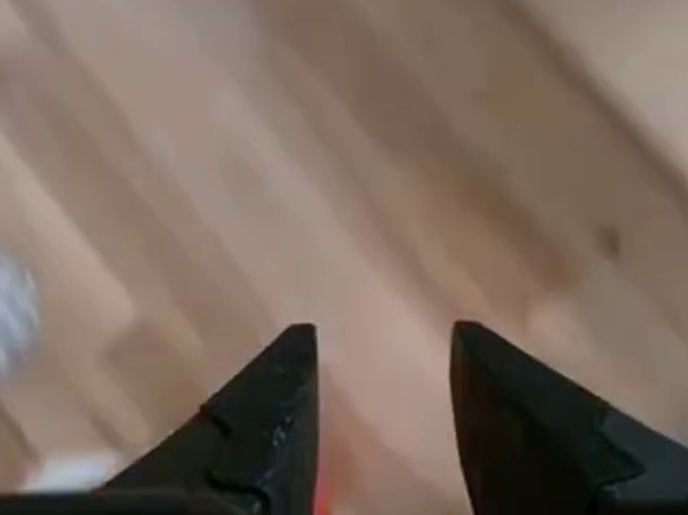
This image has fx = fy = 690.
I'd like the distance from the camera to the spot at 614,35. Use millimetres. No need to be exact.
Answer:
244 millimetres
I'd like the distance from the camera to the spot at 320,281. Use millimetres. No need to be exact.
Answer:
309 millimetres
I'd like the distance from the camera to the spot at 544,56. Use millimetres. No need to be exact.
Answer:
291 millimetres
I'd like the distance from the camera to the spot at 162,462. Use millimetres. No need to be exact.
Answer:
63 millimetres
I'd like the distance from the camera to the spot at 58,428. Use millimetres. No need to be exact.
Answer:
330 millimetres
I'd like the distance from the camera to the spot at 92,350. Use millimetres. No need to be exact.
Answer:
326 millimetres
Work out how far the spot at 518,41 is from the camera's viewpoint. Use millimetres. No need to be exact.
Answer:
292 millimetres
